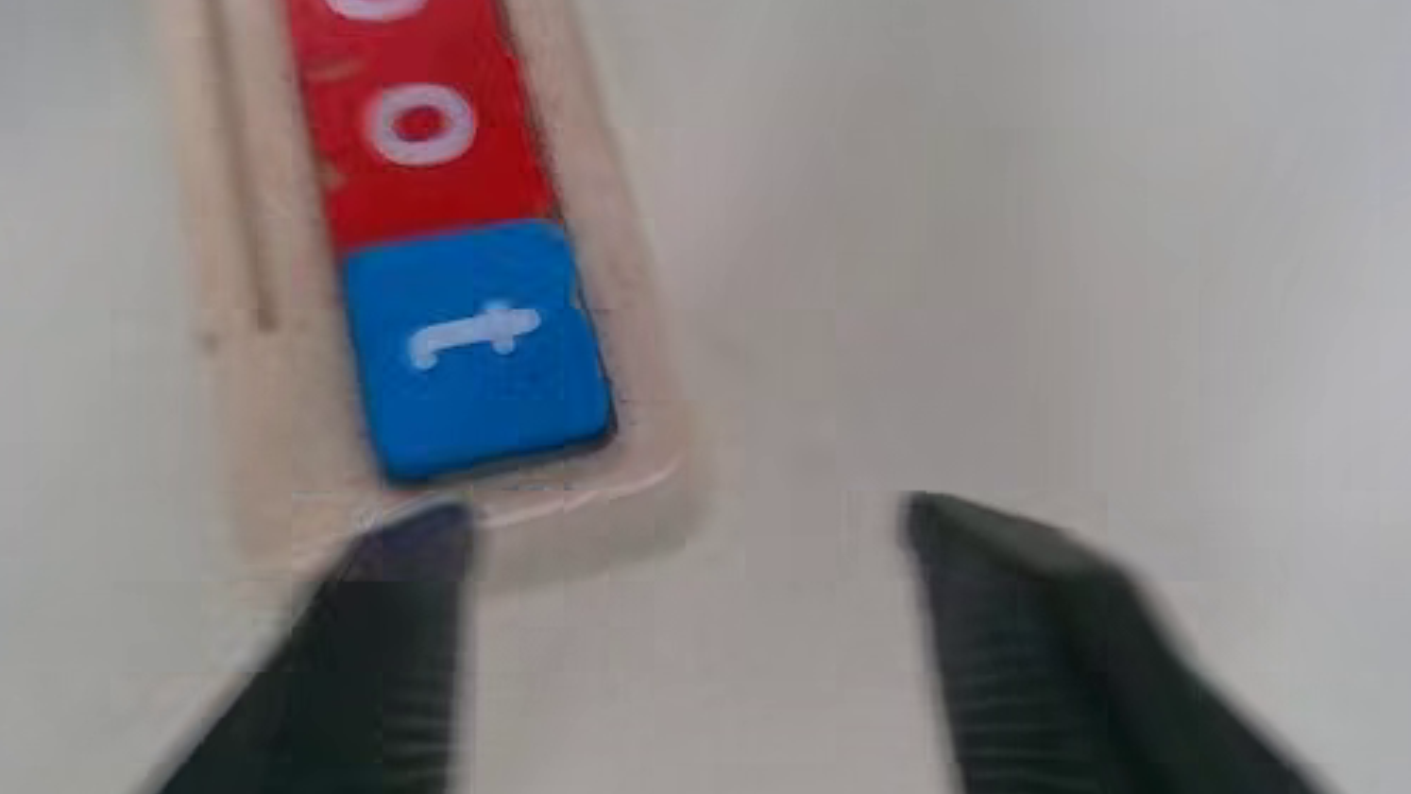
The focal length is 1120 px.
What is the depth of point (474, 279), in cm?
13.9
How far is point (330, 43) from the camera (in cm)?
15.0
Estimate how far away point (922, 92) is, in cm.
17.7
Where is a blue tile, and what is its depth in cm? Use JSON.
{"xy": [480, 372], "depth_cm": 13.5}
